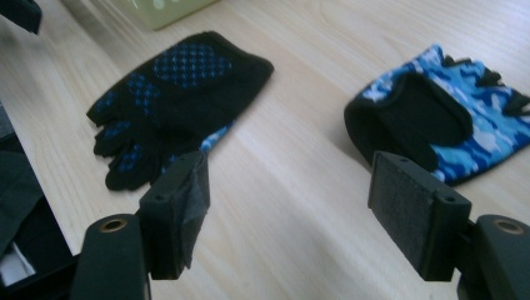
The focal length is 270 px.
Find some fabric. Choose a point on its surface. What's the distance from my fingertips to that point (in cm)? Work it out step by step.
Where the fingertips would meet: at (286, 165), depth: about 11.2 cm
Fabric: at (168, 110), depth: about 17.0 cm
Forward = object depth - fingertip depth = 17.0 - 11.2 = 5.8 cm
Right of the fingertips: about -6.9 cm
Down from the fingertips: about -3.1 cm
Total distance = sqrt(forward^2 + right^2 + down^2) = sqrt(5.8^2 + (-6.9)^2 + (-3.1)^2) = 9.5 cm
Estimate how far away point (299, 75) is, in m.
0.203
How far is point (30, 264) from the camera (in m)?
0.207
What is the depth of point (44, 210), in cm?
22.5
